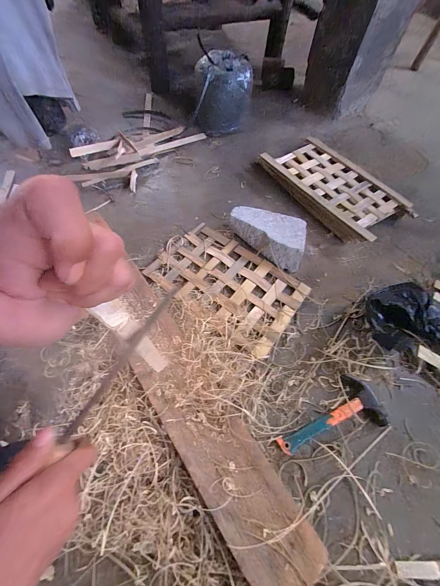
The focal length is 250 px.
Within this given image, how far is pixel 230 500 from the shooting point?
380mm

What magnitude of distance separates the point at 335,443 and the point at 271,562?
205mm

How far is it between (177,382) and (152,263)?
1.017 ft

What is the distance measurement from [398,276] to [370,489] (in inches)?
19.00

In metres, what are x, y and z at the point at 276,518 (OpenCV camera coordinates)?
(0.084, 0.334, 0.376)

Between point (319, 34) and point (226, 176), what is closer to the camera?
point (226, 176)

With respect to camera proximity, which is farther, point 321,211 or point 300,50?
point 300,50

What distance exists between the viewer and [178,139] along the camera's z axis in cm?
89.4

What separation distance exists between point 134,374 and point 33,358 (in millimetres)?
230

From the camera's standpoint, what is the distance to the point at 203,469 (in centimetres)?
39.9

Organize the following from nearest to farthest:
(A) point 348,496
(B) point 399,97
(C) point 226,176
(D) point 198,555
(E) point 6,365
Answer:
(D) point 198,555
(A) point 348,496
(E) point 6,365
(C) point 226,176
(B) point 399,97

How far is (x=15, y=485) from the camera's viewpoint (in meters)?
0.19

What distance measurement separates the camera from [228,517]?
369mm

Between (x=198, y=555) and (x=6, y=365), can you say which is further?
(x=6, y=365)

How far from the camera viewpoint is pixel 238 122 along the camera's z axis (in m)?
0.90

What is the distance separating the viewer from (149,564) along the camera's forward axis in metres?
0.38

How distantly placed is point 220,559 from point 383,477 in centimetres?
30.0

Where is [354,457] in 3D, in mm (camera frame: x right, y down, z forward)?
(242, 295, 456)

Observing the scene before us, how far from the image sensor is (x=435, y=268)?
659mm

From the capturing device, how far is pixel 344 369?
0.52 metres

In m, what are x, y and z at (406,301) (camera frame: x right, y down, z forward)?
(0.379, 0.017, 0.515)

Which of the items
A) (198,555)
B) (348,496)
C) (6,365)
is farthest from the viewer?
(6,365)

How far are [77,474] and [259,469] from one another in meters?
0.30
